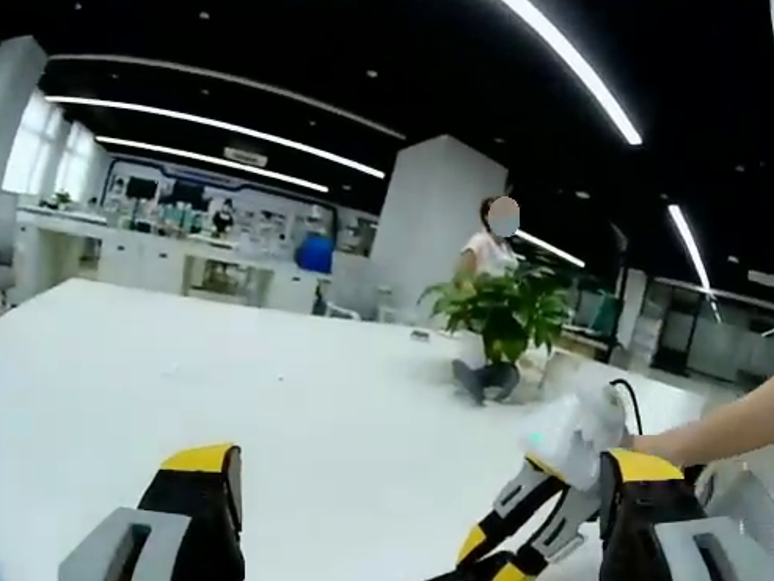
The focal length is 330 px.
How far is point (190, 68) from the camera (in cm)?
148.3
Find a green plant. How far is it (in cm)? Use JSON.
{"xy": [518, 310], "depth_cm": 75.2}
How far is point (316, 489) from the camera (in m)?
0.313
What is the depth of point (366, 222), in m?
3.418
